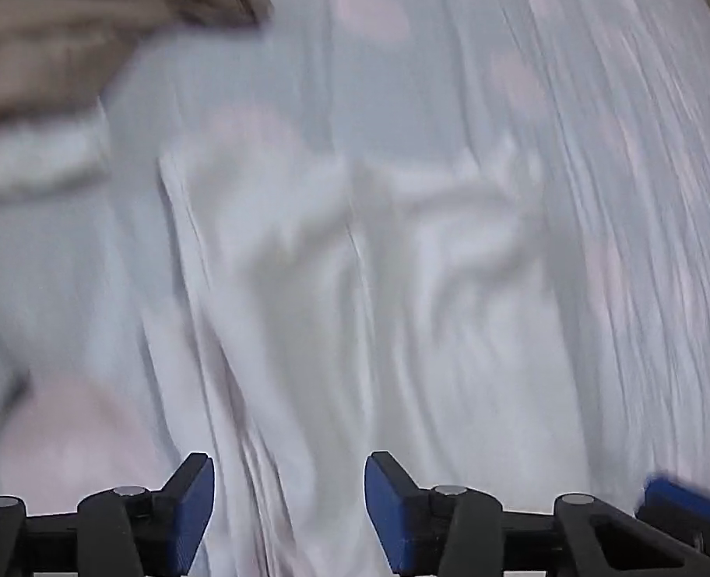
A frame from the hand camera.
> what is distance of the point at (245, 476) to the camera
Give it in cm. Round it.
I'd say 24 centimetres.
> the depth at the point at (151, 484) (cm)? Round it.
22 centimetres.
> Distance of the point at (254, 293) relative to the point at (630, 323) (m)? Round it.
roughly 0.32 metres
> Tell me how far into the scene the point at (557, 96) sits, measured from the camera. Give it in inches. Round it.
About 19 inches from the camera.
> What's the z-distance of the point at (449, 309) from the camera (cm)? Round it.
It's roughly 33 centimetres from the lens.
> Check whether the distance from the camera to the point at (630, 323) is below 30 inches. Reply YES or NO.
YES
